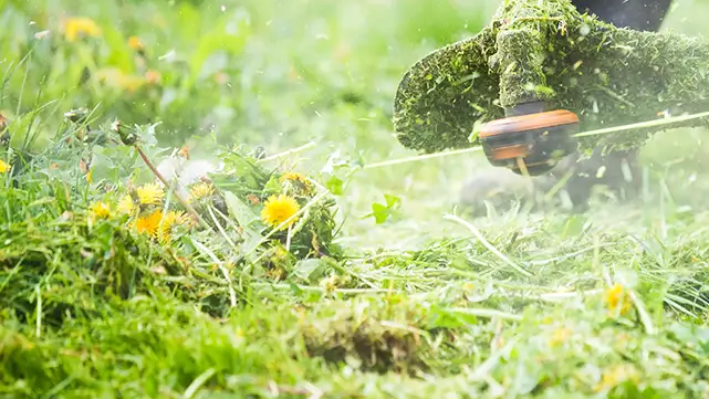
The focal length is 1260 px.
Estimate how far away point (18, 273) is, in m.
1.121
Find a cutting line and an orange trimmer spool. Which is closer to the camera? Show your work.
Cutting line: pixel (579, 136), depth ≈ 138.1 cm
Orange trimmer spool: pixel (530, 138), depth ≈ 125.4 cm
Comparison: 125.4 < 138.1
Answer: orange trimmer spool
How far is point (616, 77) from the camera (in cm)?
138.4
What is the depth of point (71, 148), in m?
1.317
